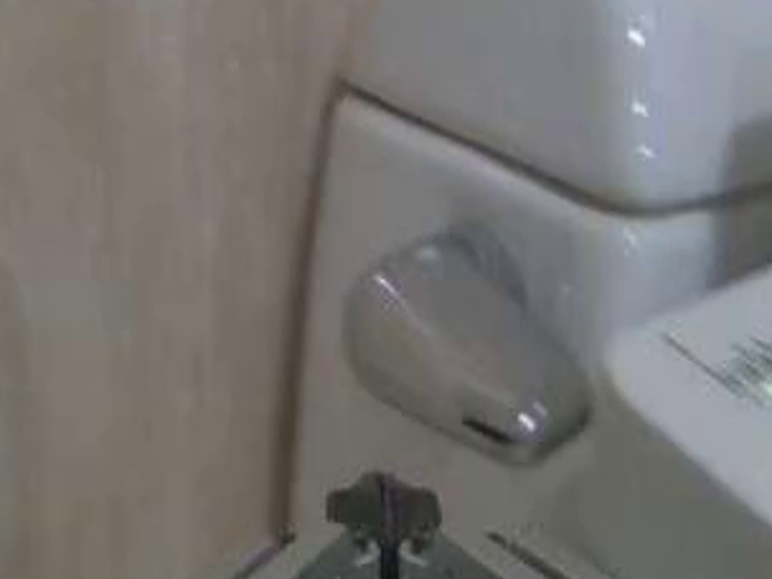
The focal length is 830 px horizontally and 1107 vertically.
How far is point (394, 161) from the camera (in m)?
0.327
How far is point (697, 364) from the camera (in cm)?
17.7
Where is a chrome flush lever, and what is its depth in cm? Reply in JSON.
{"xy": [463, 356], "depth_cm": 23.6}
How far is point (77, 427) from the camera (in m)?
0.331
